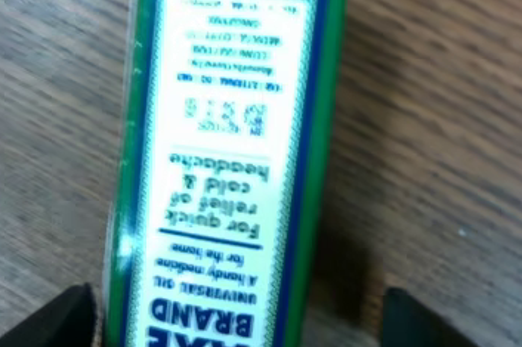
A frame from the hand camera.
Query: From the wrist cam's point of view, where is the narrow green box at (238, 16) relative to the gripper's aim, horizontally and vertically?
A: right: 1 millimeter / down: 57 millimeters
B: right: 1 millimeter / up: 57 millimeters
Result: B: right: 1 millimeter / up: 57 millimeters
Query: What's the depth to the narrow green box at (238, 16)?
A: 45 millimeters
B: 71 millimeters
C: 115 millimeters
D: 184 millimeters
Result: B: 71 millimeters
